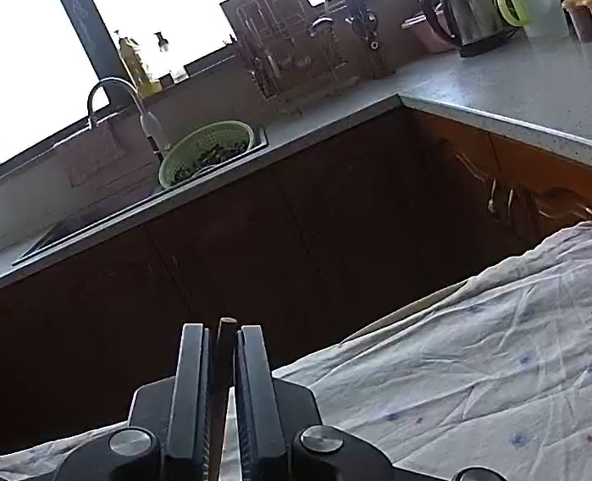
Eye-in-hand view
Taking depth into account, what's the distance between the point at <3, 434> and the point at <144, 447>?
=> 163 centimeters
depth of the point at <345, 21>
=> 151 centimeters
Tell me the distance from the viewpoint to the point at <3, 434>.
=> 135 centimeters
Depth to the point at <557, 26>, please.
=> 101 centimeters
